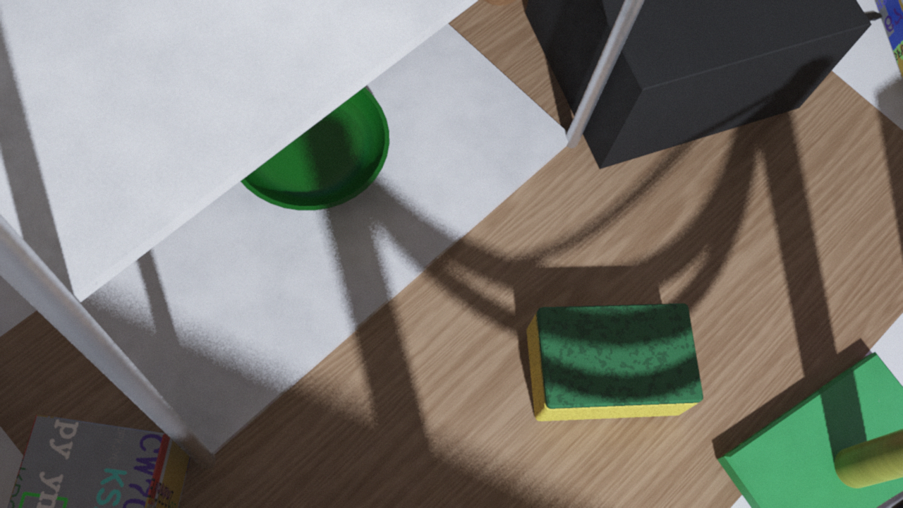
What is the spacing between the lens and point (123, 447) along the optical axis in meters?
0.427

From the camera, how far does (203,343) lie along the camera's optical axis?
51.6cm

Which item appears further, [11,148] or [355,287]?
[355,287]

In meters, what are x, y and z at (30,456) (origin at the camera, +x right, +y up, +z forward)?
(-0.198, -0.096, 0.422)

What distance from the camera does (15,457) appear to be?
49.0 centimetres

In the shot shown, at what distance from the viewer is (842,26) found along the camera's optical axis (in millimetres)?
533

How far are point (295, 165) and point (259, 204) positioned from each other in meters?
0.033

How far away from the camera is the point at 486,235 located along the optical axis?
0.566m

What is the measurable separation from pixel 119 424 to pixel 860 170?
0.502 meters

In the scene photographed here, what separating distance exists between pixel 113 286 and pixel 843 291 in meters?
0.453

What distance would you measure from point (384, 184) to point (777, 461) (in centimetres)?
28.7

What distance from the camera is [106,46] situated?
0.284 metres

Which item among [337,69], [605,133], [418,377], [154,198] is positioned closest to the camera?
[154,198]

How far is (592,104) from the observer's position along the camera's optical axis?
0.545m

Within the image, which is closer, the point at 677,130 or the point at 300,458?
the point at 300,458

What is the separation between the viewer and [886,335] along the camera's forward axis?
56.7 centimetres

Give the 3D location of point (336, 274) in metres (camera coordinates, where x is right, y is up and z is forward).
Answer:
(-0.069, -0.012, 0.540)

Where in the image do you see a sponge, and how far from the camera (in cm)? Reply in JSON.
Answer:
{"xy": [612, 361], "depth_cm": 50.1}
